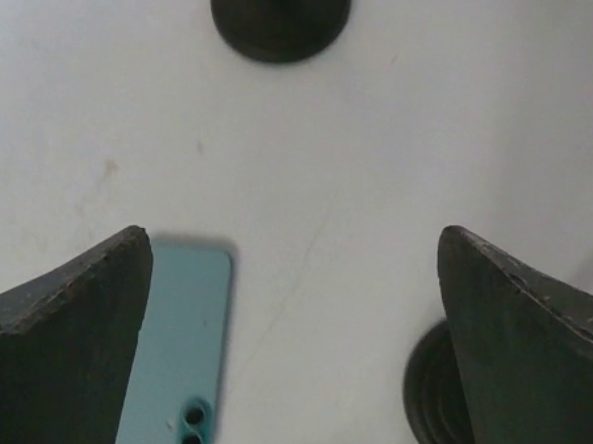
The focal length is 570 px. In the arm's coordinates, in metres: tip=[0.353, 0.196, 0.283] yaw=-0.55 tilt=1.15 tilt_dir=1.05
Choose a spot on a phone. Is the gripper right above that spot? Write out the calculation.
Phone: at (170, 414)
Where the gripper would land: (322, 291)
Offset right in the image ≈ -0.107 m
Offset up in the image ≈ -0.083 m
Image right, in the arm's axes = (cos(yaw), sin(yaw)) = (cos(-0.55), sin(-0.55)) = (0.853, -0.523)
Image up, in the arm's axes = (-sin(yaw), cos(yaw)) = (0.523, 0.853)
Move = offset right · image right + offset up · image up = -0.107 · (0.853, -0.523) + (-0.083) · (0.523, 0.853) = (-0.135, -0.015) m
Goal = tip + move = (0.353, 0.196) + (-0.135, -0.015) = (0.218, 0.181) m
Distance to move = √((-0.135)² + (-0.015)²) = 0.136 m
Lined up (within 0.02 m)? 0.136 ≥ 0.02, so no
